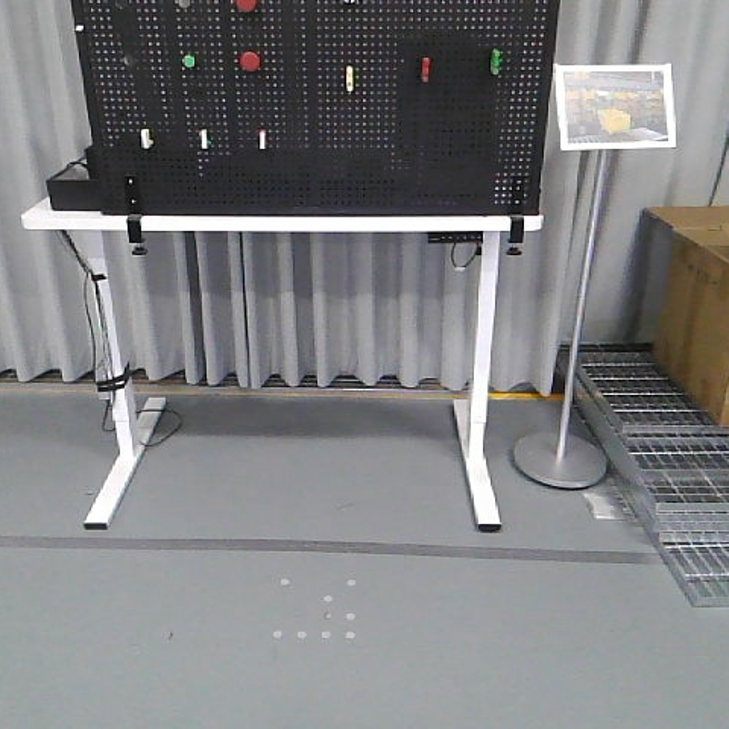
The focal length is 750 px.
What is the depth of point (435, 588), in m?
1.840
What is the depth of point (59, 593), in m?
1.851
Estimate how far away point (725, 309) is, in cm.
200.6
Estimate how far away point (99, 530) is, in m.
2.016
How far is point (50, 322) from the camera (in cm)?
274.3
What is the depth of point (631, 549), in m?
1.969
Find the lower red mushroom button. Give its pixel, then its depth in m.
(249, 61), 1.543 m
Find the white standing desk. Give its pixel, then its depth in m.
(128, 418), 2.229 m
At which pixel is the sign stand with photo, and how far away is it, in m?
(600, 108), 1.839 m
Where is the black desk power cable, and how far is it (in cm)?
(114, 375), 215.0 cm
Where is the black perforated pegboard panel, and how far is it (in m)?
(216, 107), 1.577 m
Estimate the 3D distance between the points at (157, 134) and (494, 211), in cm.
75.4
